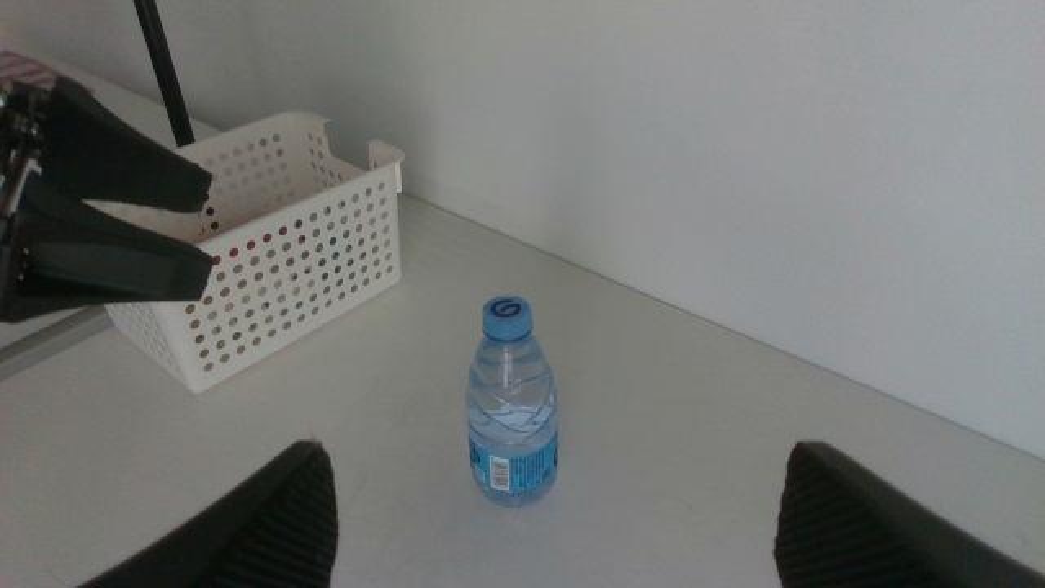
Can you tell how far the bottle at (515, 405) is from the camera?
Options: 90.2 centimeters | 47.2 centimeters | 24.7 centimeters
47.2 centimeters
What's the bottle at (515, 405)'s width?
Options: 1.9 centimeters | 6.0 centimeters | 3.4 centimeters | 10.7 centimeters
6.0 centimeters
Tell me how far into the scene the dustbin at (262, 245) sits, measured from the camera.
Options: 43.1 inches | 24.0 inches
24.0 inches
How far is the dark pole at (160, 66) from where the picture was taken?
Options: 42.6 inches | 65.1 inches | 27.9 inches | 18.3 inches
27.9 inches
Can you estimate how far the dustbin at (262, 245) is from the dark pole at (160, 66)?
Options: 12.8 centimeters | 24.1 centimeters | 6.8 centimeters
24.1 centimeters
